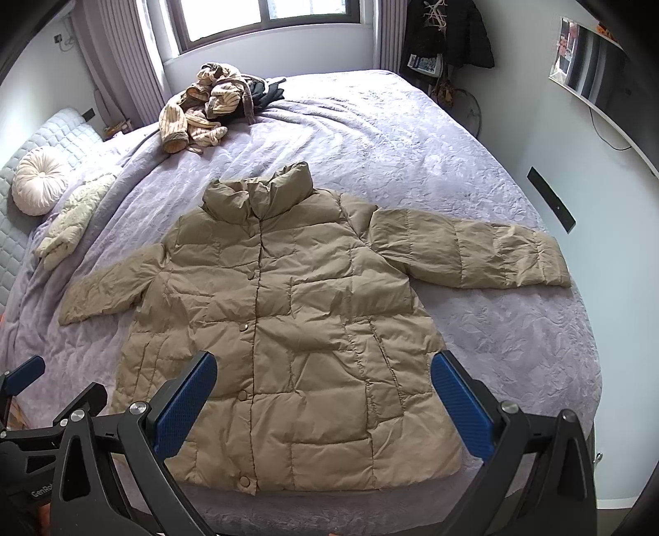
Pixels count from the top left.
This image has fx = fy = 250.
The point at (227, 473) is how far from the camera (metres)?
0.246 metres
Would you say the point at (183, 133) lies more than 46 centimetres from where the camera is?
yes
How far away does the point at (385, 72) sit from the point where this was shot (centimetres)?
111.0 centimetres
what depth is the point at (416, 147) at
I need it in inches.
25.8 inches
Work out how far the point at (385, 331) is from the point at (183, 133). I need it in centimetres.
98.4 centimetres
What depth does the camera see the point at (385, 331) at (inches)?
14.3 inches
